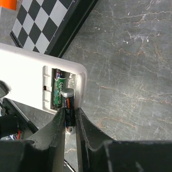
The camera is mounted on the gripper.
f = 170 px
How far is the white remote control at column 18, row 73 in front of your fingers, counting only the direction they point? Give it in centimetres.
About 2 cm
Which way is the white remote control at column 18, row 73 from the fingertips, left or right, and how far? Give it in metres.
0.05 m left
